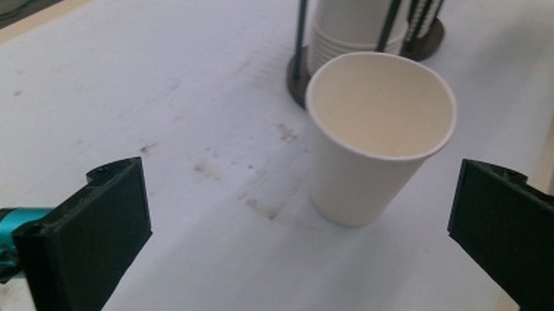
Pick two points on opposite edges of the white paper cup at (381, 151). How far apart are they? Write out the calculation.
Real size ≈ 9.2 cm
Edge pixels: (381, 53), (381, 211)
Size in the image = 211 − 53 = 158 px
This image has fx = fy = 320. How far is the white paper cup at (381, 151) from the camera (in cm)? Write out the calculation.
Distance from the camera = focal length × real size ÷ size in the image = 320 × 9.2 ÷ 158 = 18.6 cm
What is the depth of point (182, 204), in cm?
22.8
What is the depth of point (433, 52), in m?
0.317
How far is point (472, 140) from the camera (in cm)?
25.9
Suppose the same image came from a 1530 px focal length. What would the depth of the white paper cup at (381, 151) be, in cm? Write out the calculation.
Distance from the camera = focal length × real size ÷ size in the image = 1530 × 9.2 ÷ 158 = 89.1 cm
